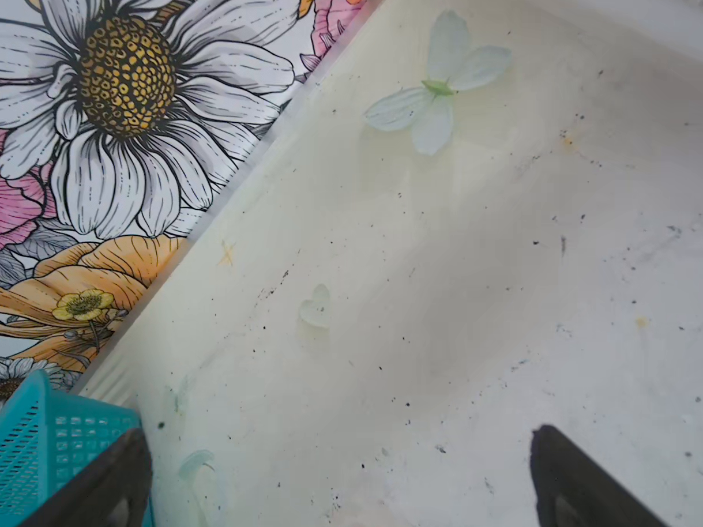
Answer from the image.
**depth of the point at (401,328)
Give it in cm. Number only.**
27.4

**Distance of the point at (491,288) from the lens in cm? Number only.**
24.4

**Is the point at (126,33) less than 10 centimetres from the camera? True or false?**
false

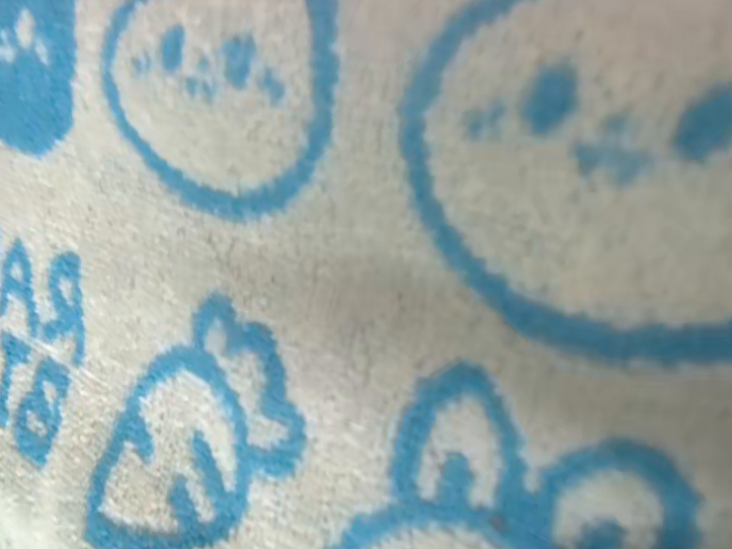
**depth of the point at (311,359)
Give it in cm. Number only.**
12.0

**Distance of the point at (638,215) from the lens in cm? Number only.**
9.5

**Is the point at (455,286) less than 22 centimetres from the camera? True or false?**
true

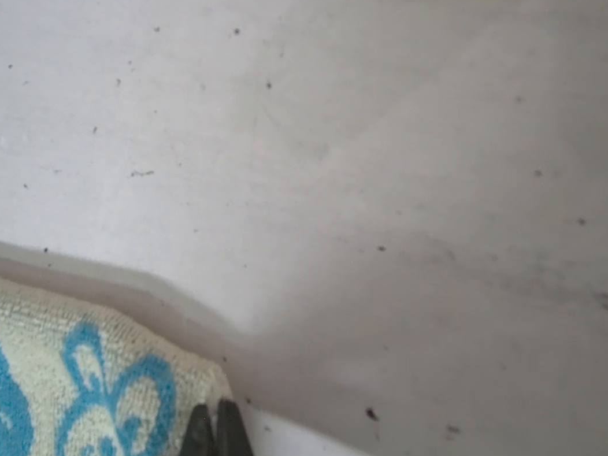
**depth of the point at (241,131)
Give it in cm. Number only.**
9.6

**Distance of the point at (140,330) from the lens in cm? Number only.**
10.4

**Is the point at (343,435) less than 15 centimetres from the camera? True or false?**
true

